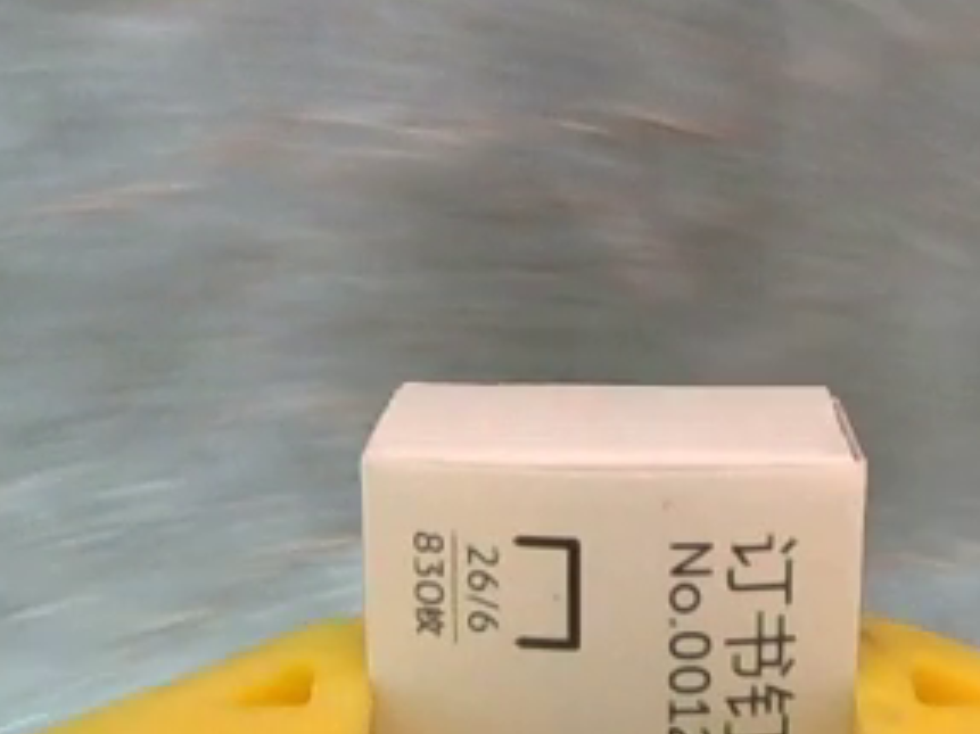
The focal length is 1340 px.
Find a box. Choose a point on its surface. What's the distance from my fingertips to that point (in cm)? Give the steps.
Where the fingertips would meet: at (627, 685), depth ~ 9.3 cm
Box: at (612, 571), depth ~ 7.9 cm
Ahead = object depth - fingertip depth = 7.9 - 9.3 = -1.4 cm
Right of the fingertips ~ -0.1 cm
Down from the fingertips ~ -1.2 cm
Total distance = sqrt(ahead**2 + right**2 + down**2) = sqrt((-1.4)**2 + (-0.1)**2 + (-1.2)**2) = 1.8 cm
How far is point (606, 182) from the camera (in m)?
0.132
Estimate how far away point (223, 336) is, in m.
0.133
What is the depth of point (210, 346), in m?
0.133
